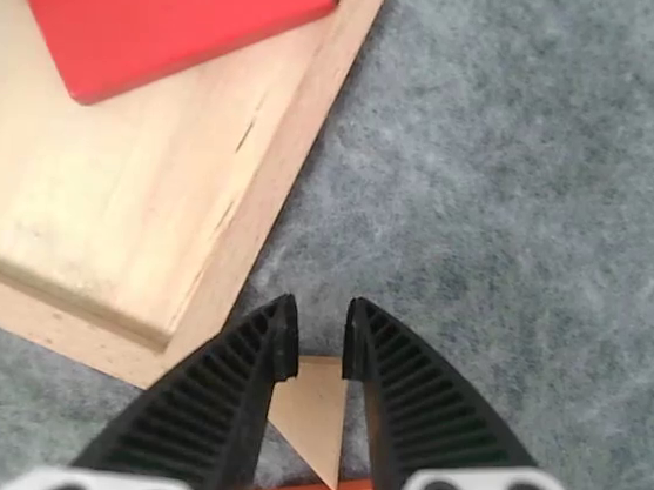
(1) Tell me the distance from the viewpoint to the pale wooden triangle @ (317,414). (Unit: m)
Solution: 0.142
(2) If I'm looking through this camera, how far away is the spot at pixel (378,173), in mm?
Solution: 147
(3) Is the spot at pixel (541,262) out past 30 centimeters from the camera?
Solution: Nope.
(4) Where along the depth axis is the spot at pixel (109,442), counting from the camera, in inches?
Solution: 3.2
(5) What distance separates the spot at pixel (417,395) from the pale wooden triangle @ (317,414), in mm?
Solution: 53
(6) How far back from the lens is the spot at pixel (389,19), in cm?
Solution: 14.6
